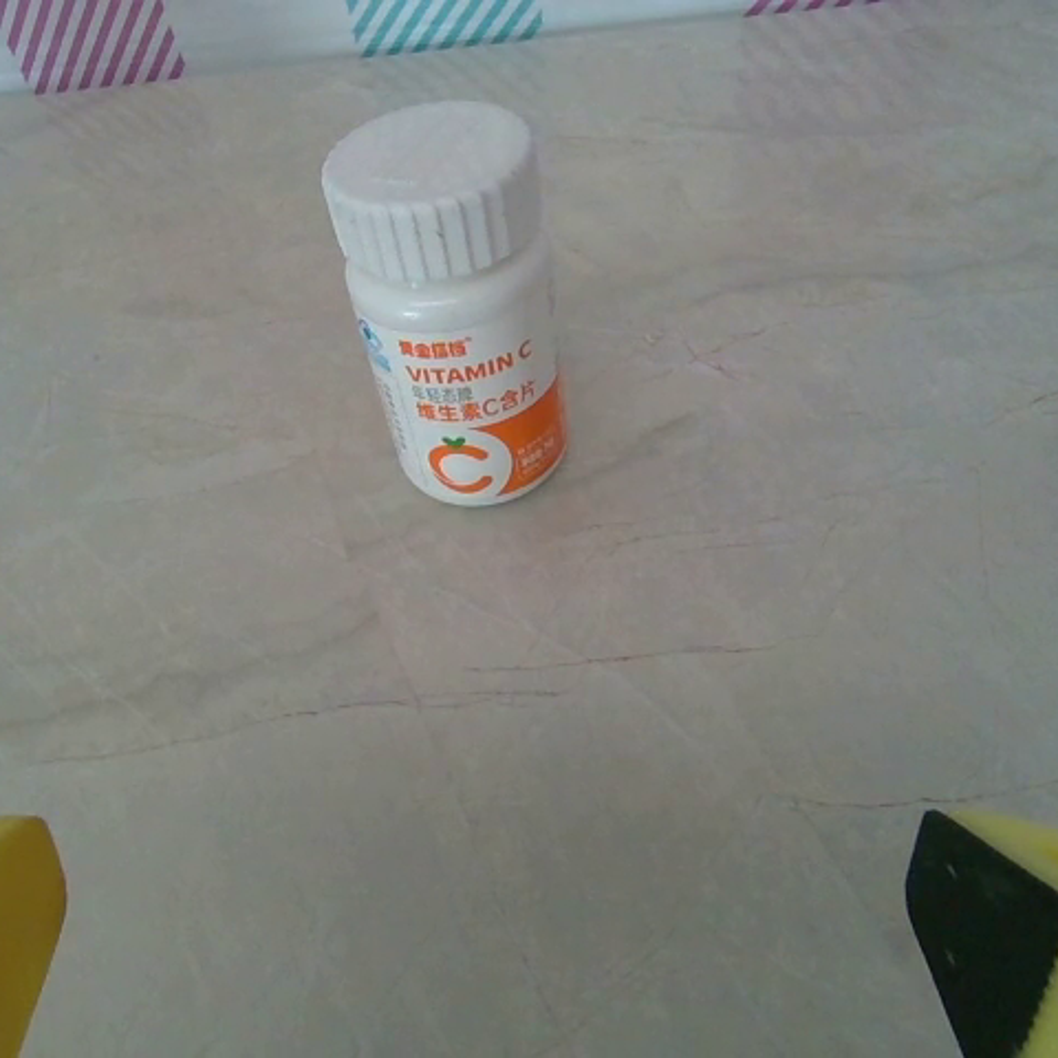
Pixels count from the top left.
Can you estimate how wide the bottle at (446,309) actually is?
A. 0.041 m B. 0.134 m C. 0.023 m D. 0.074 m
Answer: A
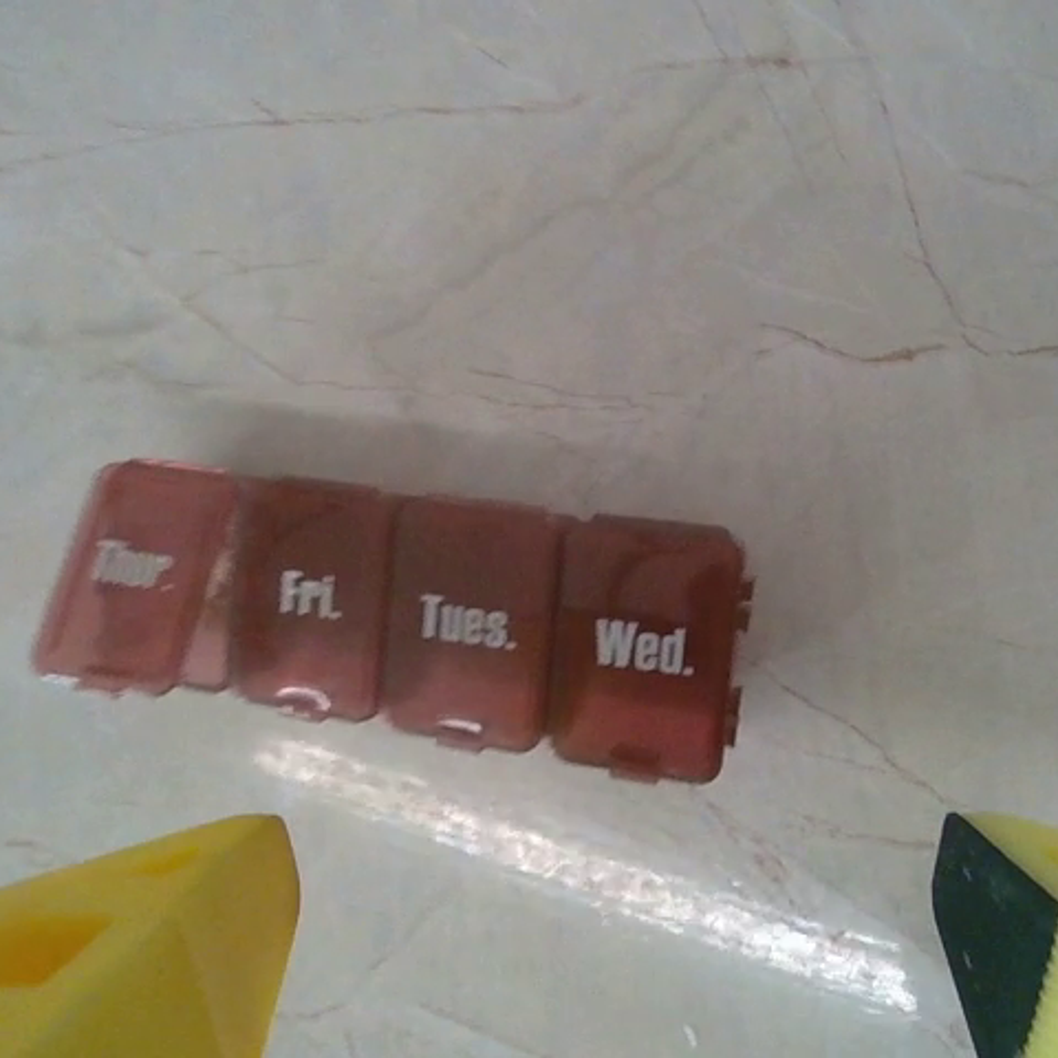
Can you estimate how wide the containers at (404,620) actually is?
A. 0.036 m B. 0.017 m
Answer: A
